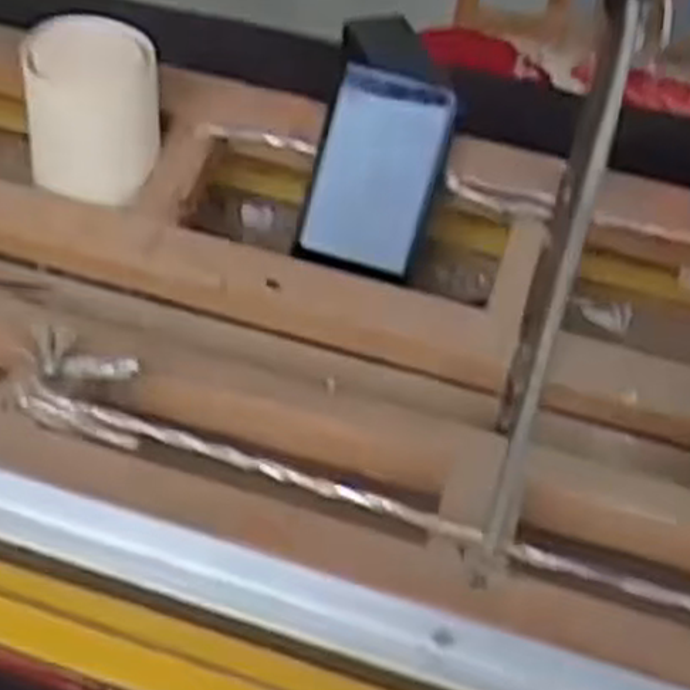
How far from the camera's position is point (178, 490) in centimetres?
45.1

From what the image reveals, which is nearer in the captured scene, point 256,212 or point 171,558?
point 171,558

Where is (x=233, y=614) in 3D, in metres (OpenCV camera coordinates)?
(-0.046, 0.111, 0.444)

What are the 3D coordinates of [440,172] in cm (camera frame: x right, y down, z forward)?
(5.5, -9.9, 64.1)

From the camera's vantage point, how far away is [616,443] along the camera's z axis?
1.894 feet

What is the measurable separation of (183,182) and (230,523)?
27.4 centimetres

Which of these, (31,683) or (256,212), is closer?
(31,683)

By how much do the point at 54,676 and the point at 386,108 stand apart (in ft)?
1.19

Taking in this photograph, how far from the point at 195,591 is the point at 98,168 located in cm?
28.4

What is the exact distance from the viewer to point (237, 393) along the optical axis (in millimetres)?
545

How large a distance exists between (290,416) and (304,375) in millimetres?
37

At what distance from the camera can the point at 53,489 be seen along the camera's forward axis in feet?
1.49

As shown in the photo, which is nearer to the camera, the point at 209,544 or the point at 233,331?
the point at 209,544

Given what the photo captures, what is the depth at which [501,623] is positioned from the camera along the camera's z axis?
425 mm

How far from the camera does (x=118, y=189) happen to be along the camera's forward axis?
63.8cm

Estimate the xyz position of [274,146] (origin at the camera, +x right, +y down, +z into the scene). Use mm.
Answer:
(-42, -118, 660)

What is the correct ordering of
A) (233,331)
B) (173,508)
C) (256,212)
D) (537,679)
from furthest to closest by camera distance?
(256,212), (233,331), (173,508), (537,679)

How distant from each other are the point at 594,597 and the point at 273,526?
13.2 cm

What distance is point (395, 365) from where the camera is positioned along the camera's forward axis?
0.58m

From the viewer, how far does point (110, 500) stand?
45.2 cm

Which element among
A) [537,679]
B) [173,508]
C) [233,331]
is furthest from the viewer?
[233,331]

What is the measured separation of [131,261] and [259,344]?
10.3cm

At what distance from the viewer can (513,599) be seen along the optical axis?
1.420 ft
